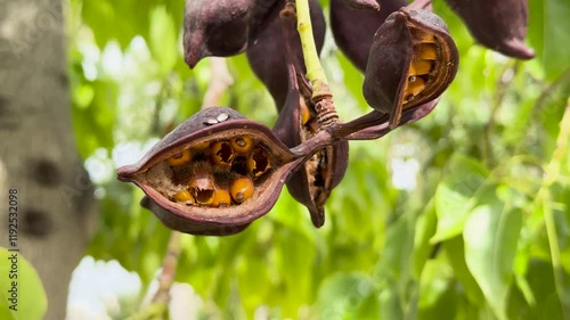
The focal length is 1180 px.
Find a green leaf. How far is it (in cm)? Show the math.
Position in the image: (457, 195)
Opposite edges: (440, 240), (471, 158)
Size in pixels = √((471 - 440)² + (240 - 158)²) = 88 px
Real size ≈ 4.4 cm
Distance = focal length × real size / size in pixels = 1180 × 4.4 / 88 = 59.0 cm
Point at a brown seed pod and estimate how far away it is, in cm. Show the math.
Position in the image: (301, 131)
Opposite edges: (285, 19), (322, 224)
Size in pixels = √((322 - 285)² + (224 - 19)²) = 208 px
Real size ≈ 7.2 cm
Distance = focal length × real size / size in pixels = 1180 × 7.2 / 208 = 40.8 cm
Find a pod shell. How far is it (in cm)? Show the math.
Position in the image: (197, 134)
Opposite edges: (122, 180), (300, 157)
Size in pixels = √((300 - 122)² + (180 - 157)²) = 179 px
Real size ≈ 5.5 cm
Distance = focal length × real size / size in pixels = 1180 × 5.5 / 179 = 36.3 cm
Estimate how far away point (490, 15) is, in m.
0.462
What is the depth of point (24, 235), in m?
0.614
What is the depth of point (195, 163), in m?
0.382
